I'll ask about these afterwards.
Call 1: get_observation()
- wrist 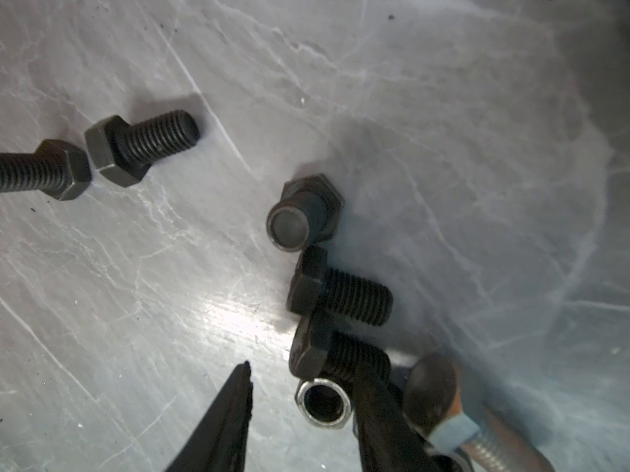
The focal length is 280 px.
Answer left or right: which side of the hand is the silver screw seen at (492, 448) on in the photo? Right.
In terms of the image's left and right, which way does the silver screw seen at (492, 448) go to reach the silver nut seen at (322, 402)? Left.
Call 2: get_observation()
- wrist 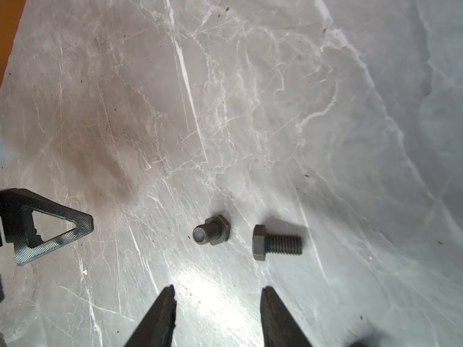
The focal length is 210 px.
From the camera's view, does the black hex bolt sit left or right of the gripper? Right.
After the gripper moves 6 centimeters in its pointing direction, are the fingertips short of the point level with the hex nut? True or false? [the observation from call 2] True.
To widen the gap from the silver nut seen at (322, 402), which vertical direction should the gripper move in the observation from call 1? Up.
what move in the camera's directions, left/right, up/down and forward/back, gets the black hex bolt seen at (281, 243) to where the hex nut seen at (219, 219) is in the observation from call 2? Left: 4.4 centimeters, up: 1.1 centimeters and forward: 2.9 centimeters.
